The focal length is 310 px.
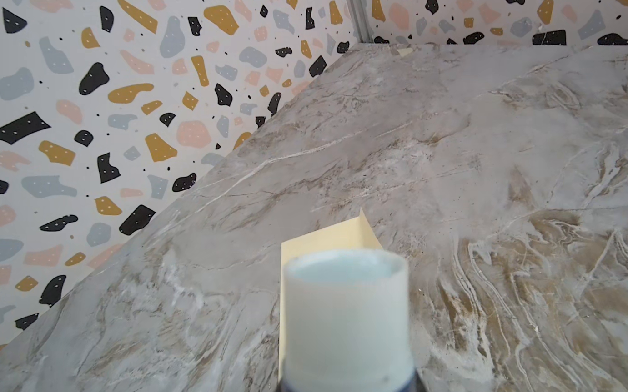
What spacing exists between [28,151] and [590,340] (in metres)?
0.70

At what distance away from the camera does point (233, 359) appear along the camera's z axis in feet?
1.10

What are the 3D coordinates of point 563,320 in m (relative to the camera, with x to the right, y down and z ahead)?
(0.210, 0.099, 0.228)

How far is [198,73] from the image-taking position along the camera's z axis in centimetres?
60.3

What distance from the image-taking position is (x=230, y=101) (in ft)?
2.15

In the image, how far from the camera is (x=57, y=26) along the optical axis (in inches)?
18.79

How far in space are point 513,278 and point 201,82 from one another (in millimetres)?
591

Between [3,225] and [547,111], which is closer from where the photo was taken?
[547,111]

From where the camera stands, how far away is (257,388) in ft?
1.00

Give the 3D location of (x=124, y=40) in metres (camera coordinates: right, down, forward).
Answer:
(-0.287, -0.226, 0.526)

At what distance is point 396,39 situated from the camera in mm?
771

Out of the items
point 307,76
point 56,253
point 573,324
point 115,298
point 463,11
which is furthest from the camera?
point 307,76

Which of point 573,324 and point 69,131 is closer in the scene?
point 573,324

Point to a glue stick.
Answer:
(346, 316)

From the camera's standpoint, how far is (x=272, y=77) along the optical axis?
27.42 inches

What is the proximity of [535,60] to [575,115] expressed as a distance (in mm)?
156

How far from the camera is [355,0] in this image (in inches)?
29.86

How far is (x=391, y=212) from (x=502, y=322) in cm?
16.9
